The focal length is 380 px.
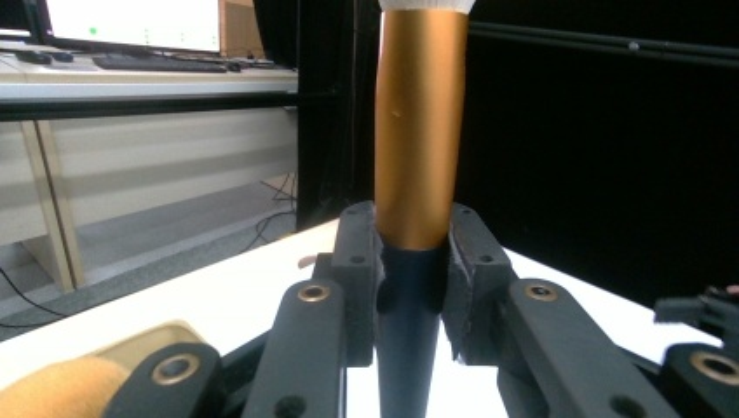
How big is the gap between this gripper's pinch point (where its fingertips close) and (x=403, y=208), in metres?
0.03

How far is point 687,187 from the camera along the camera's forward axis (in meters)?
0.90

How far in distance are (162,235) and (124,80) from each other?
746mm

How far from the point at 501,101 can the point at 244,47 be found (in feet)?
5.25

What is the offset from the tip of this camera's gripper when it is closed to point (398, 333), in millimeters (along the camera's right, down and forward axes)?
(-3, 24, -20)

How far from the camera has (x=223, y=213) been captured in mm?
1955

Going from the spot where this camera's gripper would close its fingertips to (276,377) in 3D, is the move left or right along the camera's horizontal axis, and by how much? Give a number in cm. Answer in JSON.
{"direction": "left", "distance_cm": 2.2}

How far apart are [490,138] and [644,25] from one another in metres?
0.46

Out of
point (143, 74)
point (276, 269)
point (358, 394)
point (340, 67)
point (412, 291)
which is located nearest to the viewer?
point (412, 291)

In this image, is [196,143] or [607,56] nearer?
[607,56]

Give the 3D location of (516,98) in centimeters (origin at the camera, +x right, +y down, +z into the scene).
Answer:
(42.9, -32.5, 110.6)

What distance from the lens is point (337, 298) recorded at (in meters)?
0.07

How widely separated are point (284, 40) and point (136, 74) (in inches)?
43.02

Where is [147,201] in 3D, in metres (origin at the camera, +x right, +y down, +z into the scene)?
(-0.832, -0.030, 1.403)

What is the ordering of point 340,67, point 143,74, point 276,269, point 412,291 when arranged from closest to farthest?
1. point 412,291
2. point 276,269
3. point 143,74
4. point 340,67

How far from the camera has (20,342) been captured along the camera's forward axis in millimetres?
349

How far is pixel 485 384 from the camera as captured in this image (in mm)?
358

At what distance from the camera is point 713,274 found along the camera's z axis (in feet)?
2.98

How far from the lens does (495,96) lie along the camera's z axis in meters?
1.14

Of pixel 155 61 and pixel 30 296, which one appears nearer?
pixel 30 296

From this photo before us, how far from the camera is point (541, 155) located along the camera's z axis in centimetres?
109.6

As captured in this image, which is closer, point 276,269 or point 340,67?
point 276,269

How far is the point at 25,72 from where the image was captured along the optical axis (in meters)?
0.99

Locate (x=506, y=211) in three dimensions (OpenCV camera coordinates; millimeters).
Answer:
(434, 8, 1207)

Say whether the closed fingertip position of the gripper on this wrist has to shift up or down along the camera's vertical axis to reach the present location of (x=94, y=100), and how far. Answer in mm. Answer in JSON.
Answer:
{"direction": "up", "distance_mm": 252}

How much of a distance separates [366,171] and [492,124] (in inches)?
21.93

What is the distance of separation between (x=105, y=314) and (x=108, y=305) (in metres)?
0.01
